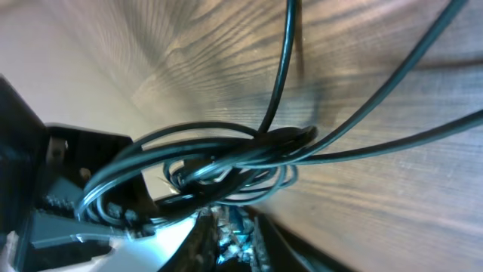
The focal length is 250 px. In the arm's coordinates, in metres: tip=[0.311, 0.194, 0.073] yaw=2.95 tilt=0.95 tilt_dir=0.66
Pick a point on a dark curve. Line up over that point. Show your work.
Dark curve: at (244, 161)
Where the gripper would land: (353, 96)
Error right in the picture ≈ -0.020 m
Error up in the picture ≈ -0.015 m
Picture right, in the arm's axes = (cos(yaw), sin(yaw)) = (cos(2.95), sin(2.95)) = (-0.982, 0.190)
Picture up, in the arm's axes = (-sin(yaw), cos(yaw)) = (-0.190, -0.982)
Move = error right × picture right + error up × picture up = -0.020 × (-0.982, 0.190) + (-0.015) × (-0.190, -0.982) = (0.022, 0.011) m
New position = tip + move = (0.311, 0.194) + (0.022, 0.011) = (0.333, 0.205) m
Distance to move = √(0.022² + 0.011²) = 0.025 m
Lined up already (within 0.02 m)? 0.025 ≥ 0.02, so no
